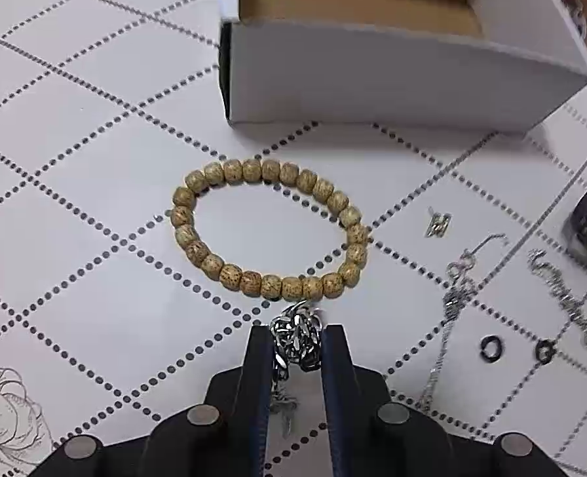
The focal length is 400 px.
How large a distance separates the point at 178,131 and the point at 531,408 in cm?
23.1

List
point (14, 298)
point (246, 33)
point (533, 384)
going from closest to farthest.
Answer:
point (246, 33)
point (14, 298)
point (533, 384)

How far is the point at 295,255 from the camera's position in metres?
0.176

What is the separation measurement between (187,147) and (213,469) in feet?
0.495

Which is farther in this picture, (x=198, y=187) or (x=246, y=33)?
(x=198, y=187)

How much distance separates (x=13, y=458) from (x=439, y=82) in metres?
0.264

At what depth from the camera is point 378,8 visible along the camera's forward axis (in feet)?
0.729

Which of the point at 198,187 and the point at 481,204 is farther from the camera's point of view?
the point at 481,204

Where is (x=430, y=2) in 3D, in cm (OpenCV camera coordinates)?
(9.5, -16.2, 23.2)

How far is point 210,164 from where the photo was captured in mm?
174

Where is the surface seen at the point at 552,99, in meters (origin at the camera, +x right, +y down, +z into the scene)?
(0.141, -0.075, 0.176)

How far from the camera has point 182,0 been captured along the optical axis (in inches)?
8.12

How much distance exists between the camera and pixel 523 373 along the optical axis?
177mm

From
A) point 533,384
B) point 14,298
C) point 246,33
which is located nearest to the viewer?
point 246,33

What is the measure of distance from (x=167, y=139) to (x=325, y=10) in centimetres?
12.4

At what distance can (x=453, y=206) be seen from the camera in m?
0.195

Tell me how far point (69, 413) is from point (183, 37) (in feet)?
0.656

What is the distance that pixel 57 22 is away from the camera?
19.1 cm

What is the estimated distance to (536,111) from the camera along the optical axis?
0.621 ft

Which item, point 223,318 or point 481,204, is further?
point 481,204

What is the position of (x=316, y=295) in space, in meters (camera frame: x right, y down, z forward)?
(0.010, 0.024, 0.169)

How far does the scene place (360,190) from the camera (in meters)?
0.189

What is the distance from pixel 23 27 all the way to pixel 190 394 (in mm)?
239
